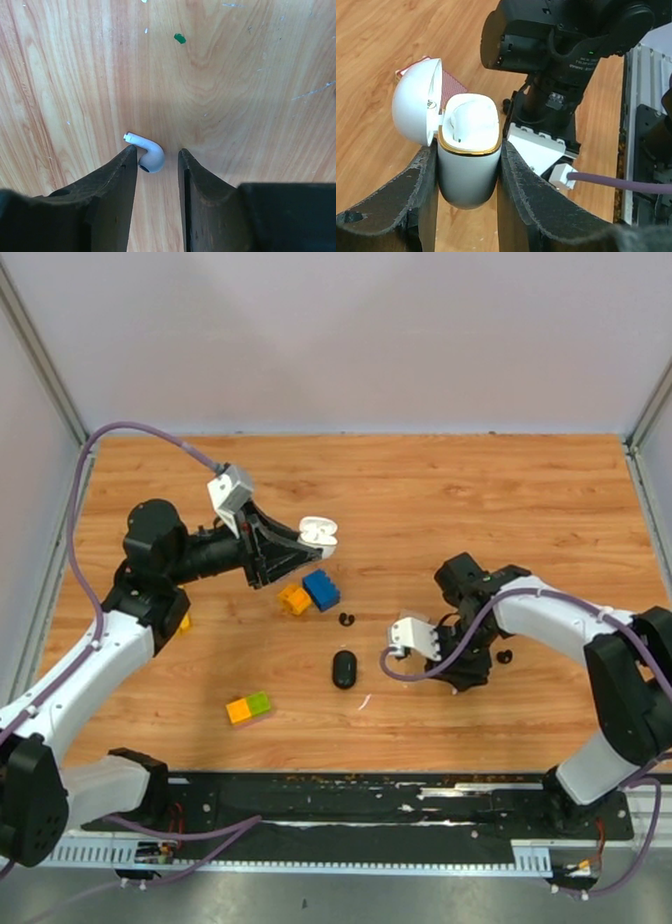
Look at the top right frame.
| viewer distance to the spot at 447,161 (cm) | 11.8 |
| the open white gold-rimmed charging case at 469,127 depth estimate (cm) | 11.9 |
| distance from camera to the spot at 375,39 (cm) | 55.2 |
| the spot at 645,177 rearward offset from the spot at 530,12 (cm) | 25.1 |
